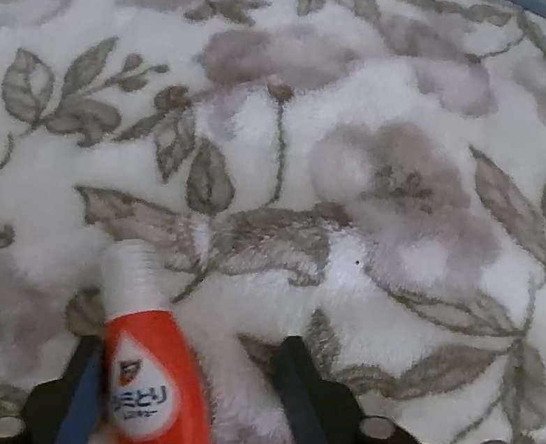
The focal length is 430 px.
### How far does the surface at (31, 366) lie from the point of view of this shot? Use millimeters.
117 millimeters

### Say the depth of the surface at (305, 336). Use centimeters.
12.9 centimeters

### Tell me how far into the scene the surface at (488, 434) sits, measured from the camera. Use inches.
4.7 inches

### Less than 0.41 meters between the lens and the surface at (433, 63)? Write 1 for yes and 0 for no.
1

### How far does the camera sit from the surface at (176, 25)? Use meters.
0.178 meters

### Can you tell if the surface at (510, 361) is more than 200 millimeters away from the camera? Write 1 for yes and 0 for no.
0

